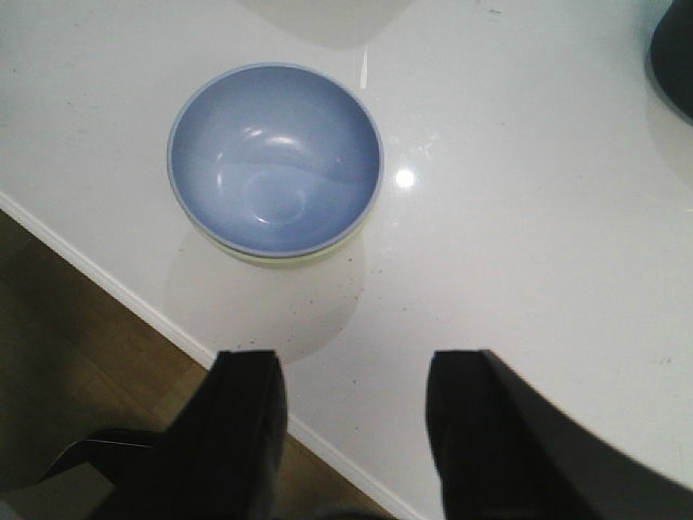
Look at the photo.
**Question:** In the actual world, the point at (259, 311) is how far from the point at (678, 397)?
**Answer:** The distance is about 28.1 centimetres.

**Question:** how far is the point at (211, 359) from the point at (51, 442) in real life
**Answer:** 94.2 centimetres or so.

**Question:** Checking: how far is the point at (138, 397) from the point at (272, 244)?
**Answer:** They're about 91.6 centimetres apart.

